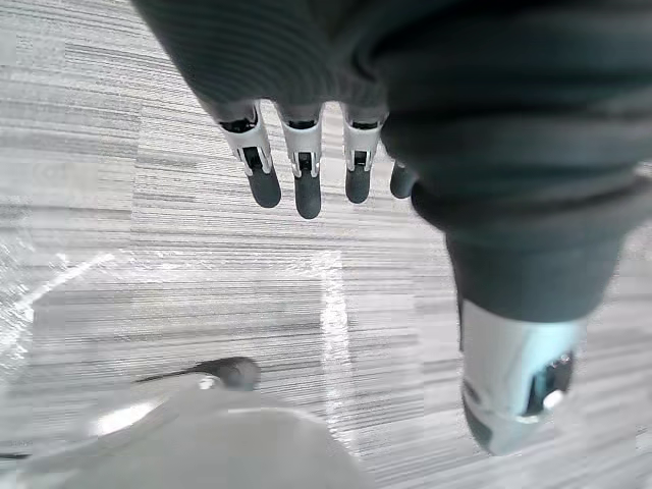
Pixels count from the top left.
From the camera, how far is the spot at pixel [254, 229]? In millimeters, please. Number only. 557
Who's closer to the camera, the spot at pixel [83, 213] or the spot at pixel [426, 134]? spot at pixel [426, 134]
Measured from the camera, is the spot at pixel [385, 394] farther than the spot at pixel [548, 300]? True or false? true
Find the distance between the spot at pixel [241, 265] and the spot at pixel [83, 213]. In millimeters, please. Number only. 246
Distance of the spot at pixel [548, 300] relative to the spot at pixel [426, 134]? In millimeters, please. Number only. 36
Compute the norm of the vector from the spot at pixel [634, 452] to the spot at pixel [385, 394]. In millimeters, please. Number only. 813
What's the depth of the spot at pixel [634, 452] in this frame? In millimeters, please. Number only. 833
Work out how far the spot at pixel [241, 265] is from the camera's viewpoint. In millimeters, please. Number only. 538
